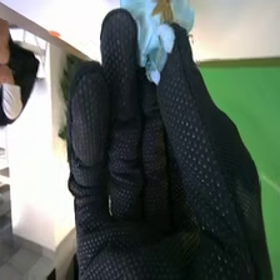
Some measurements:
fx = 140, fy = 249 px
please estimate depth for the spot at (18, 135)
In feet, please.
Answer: around 9ft
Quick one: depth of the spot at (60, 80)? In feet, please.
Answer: around 8ft
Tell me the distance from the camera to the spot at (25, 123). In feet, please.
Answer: around 9ft
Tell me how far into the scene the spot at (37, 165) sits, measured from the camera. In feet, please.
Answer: around 9ft
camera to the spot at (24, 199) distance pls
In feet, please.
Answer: around 9ft
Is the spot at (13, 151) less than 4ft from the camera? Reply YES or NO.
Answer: NO
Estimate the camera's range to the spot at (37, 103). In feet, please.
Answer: around 8ft
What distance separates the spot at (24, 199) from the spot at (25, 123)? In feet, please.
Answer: around 3ft
